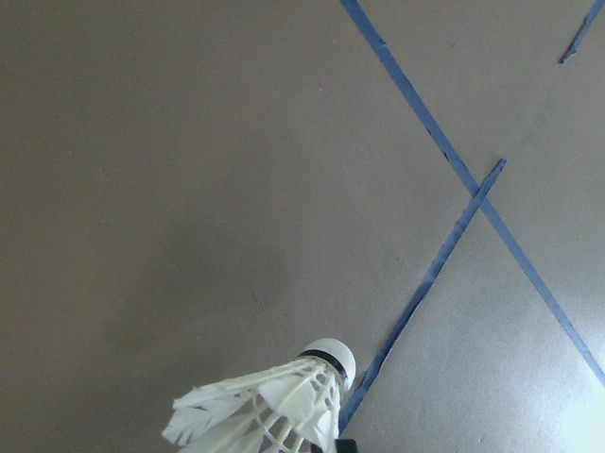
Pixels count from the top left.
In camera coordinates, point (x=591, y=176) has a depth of 39.7 cm.
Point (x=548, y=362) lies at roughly 38.3 cm from the camera.
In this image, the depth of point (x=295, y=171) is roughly 23.8 cm.
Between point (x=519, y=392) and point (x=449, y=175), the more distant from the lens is point (x=519, y=392).
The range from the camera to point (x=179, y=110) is 20.5 cm.
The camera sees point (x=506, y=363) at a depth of 35.2 cm.
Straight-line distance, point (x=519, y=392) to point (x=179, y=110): 33.9 cm.
